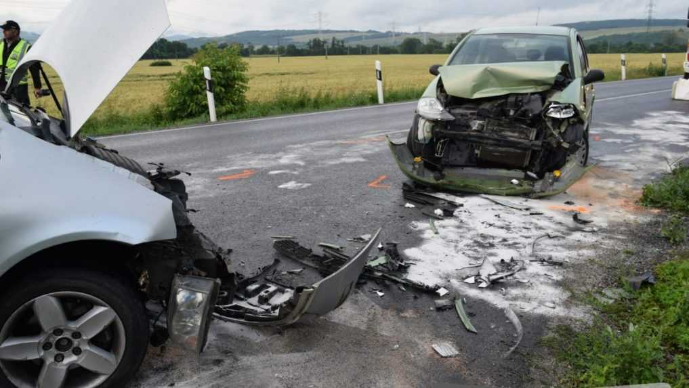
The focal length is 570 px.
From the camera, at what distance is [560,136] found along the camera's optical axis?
19.5 ft

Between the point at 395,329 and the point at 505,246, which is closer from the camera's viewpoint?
the point at 395,329

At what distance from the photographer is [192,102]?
1421 centimetres

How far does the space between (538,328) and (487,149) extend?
2.93 metres

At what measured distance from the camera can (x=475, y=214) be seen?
18.8ft

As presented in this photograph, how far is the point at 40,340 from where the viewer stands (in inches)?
101

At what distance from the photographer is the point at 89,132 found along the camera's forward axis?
38.2ft

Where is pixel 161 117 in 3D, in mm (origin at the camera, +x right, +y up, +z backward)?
(-4539, 1900, -14266)

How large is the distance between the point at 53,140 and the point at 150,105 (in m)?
14.5

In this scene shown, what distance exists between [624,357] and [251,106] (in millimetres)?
13149

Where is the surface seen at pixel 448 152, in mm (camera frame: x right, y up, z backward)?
(1161, 467, -6398)

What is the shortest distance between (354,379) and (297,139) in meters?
7.57

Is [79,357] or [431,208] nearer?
[79,357]

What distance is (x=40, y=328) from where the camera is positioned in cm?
258

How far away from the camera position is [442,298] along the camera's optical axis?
3.95 meters

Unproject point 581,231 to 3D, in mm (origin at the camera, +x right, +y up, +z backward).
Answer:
(2188, -350, -5305)

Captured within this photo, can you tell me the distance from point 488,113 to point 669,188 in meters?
2.04

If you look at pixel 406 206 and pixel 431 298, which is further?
pixel 406 206

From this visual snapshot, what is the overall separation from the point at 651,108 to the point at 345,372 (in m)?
14.1

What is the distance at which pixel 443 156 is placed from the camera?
6.38 m

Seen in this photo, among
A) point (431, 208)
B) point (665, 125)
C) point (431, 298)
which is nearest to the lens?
point (431, 298)

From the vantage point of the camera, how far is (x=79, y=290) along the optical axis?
2564 mm

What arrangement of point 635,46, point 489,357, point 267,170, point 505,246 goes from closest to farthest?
point 489,357, point 505,246, point 267,170, point 635,46
